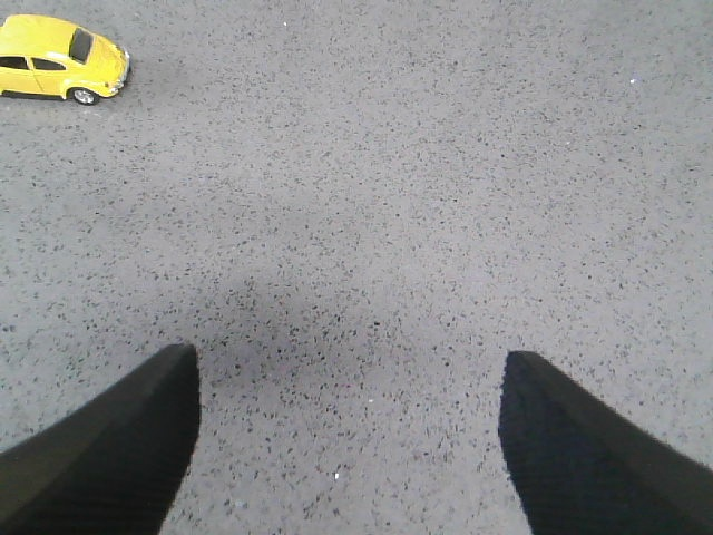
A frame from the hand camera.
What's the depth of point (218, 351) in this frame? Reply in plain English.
Depth: 29.8 cm.
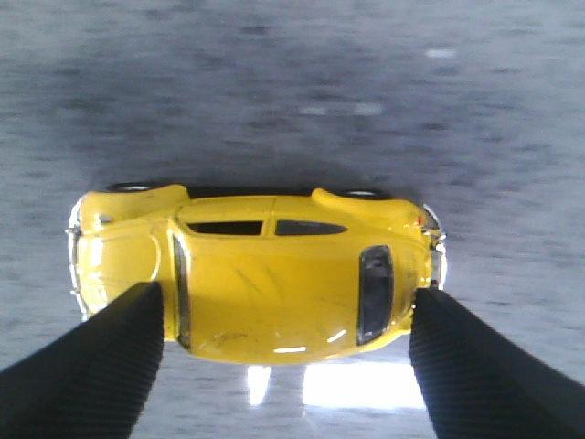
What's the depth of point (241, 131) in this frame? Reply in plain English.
Depth: 14.0 cm.
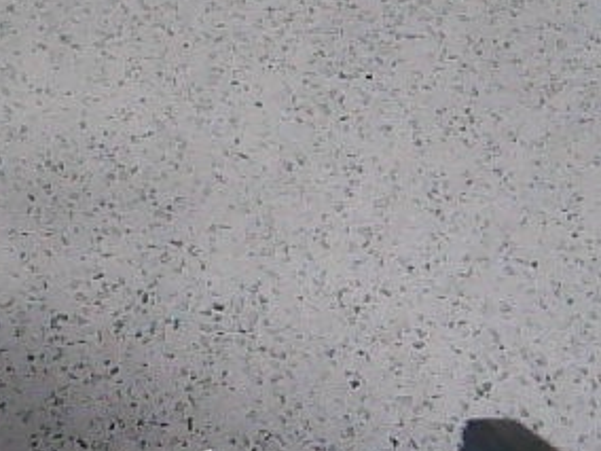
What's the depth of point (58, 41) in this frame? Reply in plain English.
Depth: 33.8 cm.
